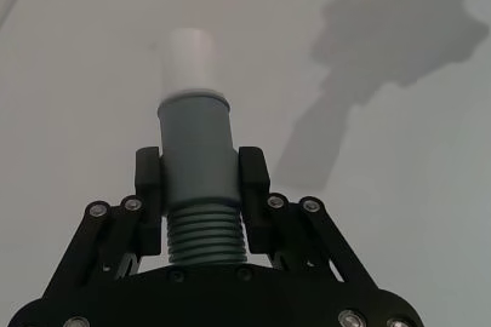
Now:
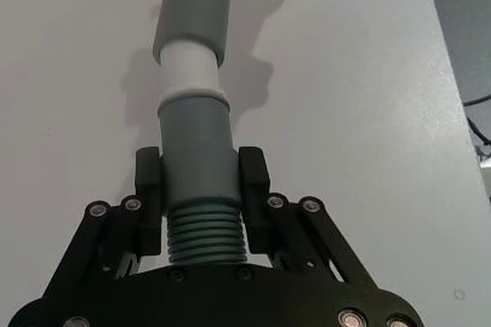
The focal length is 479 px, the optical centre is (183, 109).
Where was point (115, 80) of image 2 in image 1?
[296, 46]
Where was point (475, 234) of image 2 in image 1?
out of view
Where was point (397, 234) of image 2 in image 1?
out of view
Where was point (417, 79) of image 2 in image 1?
out of view
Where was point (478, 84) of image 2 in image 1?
out of view
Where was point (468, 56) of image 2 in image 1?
out of view
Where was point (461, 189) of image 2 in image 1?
out of view
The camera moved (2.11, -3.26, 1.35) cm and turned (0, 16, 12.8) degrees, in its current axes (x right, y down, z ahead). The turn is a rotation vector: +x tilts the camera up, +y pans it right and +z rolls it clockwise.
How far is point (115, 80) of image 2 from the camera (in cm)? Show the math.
Same point in image 1: (296, 46)
Lens distortion: small
With the camera's turn undone = (296, 46) rotated by (0, -16, -12.8) degrees = (145, 39)
Parallax in y = 39 - 80 = -41 px
Pixels from centre = 39 - 109 = -70 px
Depth = (focal length * move down - pixels from centre * move ahead) / parallax = (479 * (-3.26) - (-70) * 1.35) / (-41) = (-1561.54 - (-94.5)) / (-41) = -1467.04 / (-41) = 35.8 cm
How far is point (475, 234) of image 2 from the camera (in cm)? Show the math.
Same point in image 1: out of view, so can't triangulate
Estimated depth: about 27.4 cm
